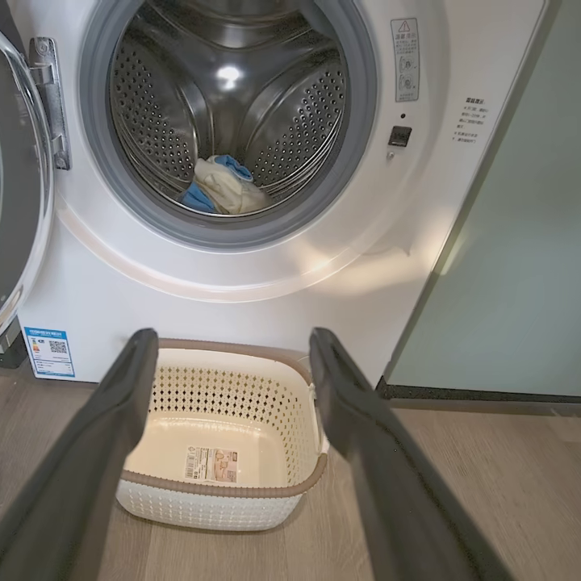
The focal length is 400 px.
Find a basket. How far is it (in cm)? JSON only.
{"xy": [231, 430], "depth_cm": 65.8}
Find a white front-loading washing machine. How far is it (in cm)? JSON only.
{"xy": [363, 184], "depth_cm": 48.1}
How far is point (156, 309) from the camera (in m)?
0.588
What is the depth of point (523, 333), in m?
0.603
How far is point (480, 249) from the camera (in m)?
0.513
